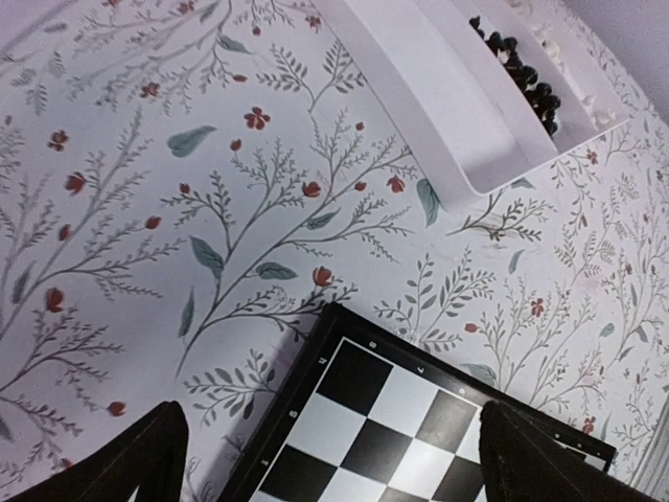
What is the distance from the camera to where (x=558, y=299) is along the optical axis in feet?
0.77

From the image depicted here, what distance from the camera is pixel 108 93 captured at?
0.659 feet

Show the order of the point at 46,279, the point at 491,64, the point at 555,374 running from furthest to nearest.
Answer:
the point at 491,64, the point at 555,374, the point at 46,279

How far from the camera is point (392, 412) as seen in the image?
177 millimetres

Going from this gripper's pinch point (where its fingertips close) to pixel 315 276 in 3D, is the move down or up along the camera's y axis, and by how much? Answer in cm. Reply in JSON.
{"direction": "up", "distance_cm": 3.4}

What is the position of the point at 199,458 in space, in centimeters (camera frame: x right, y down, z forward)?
(-7.4, 11.8, 16.5)

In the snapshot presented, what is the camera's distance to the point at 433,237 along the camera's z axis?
0.22m

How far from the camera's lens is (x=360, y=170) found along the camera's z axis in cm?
22.3

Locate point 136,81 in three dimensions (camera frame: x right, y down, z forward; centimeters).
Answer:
(-13.7, -11.6, 20.7)

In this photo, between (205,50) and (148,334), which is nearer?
(148,334)

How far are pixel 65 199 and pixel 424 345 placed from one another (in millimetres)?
243

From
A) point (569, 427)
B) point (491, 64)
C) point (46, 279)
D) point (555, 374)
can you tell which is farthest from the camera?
point (491, 64)

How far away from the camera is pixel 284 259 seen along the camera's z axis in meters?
0.20

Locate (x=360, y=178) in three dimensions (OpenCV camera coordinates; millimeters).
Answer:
(18, -43, 222)

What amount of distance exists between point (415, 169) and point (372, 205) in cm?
4.2

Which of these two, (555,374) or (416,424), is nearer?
(416,424)

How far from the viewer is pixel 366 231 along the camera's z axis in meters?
0.21

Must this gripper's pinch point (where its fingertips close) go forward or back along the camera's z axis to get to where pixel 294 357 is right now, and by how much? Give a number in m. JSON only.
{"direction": "forward", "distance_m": 0.096}

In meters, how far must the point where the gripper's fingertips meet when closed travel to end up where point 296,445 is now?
0.09

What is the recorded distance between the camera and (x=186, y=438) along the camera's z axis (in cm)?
9.4

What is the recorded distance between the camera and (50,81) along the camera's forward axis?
194 millimetres

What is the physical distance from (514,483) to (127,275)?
0.668 feet

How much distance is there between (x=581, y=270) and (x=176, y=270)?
0.980 feet

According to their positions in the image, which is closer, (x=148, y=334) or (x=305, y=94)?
(x=148, y=334)

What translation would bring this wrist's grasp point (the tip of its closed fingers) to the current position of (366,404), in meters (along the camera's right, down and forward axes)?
(0.018, 0.032, 0.082)

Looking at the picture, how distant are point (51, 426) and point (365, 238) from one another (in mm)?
228

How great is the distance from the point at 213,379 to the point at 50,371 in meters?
0.10
